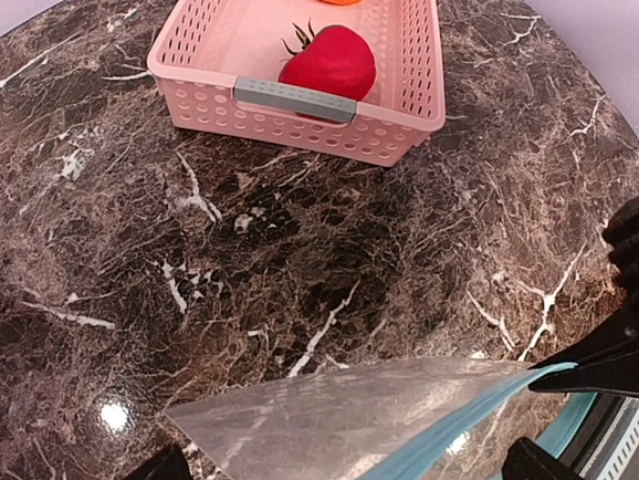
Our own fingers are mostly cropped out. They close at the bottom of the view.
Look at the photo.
Which vertical adjustment, up or down in the camera picture, aims the jaws straight at the red food at <335, 63>?
Answer: Up.
What is the remaining forward travel for the fingers to reach the red food at <335, 63> in cm? No need to be exact.
Answer: 23 centimeters.
